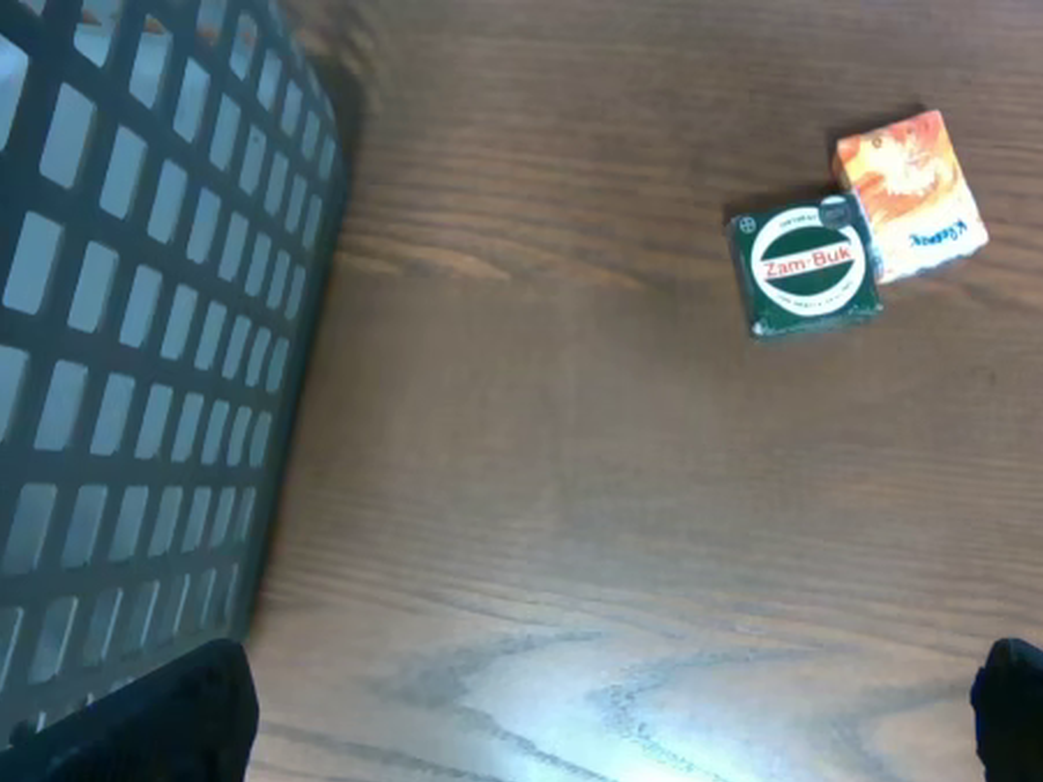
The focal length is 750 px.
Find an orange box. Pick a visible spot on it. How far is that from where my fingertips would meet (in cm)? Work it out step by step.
Where the fingertips would meet: pixel (600, 684), depth ~ 9.5 cm
Orange box: pixel (896, 163), depth ~ 37.4 cm
Forward = object depth - fingertip depth = 37.4 - 9.5 = 27.9 cm
Right of the fingertips ~ 14.5 cm
Down from the fingertips ~ -16.1 cm
Straight-line distance = sqrt(forward**2 + right**2 + down**2) = sqrt(27.9**2 + 14.5**2 + (-16.1)**2) = 35.3 cm
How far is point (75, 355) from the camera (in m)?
0.22
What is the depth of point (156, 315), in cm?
25.3
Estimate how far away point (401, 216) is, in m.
0.42
